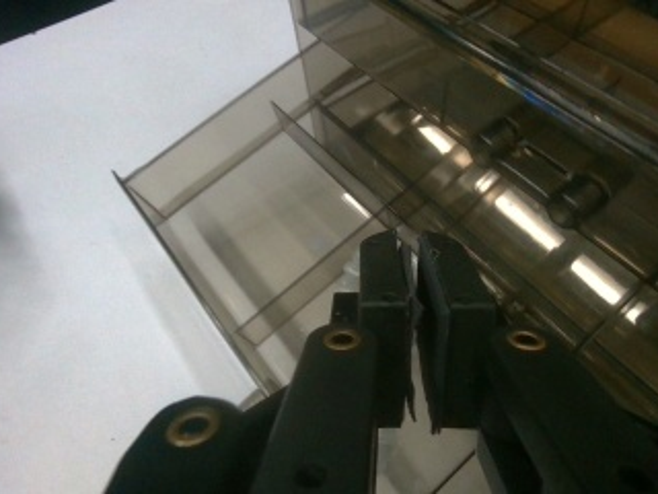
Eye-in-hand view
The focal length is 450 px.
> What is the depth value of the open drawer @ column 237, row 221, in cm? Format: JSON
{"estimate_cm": 21.8}
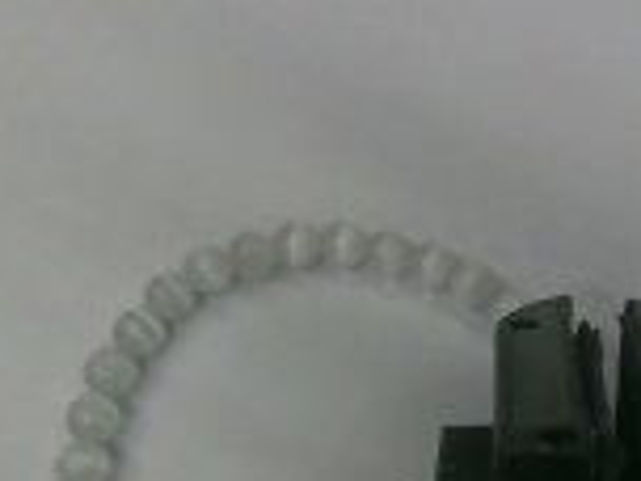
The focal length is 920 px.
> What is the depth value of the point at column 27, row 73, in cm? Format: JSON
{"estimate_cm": 13.9}
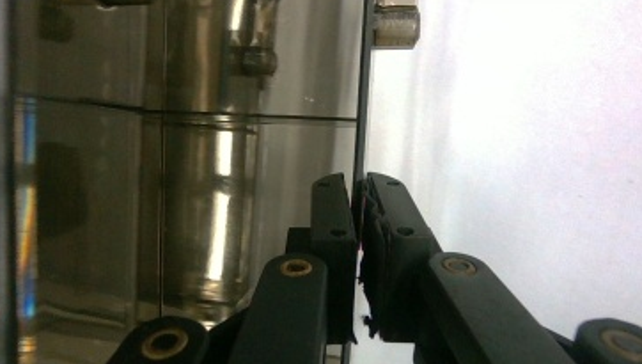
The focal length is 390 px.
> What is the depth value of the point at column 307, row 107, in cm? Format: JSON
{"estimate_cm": 15.3}
